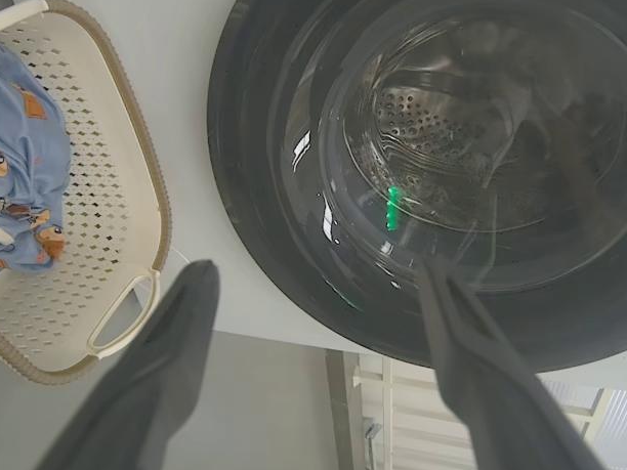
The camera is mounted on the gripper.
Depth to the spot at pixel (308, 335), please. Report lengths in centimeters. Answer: 65.6 centimeters
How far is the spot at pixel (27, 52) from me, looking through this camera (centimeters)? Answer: 43.4 centimeters
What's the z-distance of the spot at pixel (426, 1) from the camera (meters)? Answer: 0.376 meters
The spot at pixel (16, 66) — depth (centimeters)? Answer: 43.0 centimeters
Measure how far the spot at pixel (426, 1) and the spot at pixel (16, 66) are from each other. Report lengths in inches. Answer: 13.8 inches
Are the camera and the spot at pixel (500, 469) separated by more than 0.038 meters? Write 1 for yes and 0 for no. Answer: 1
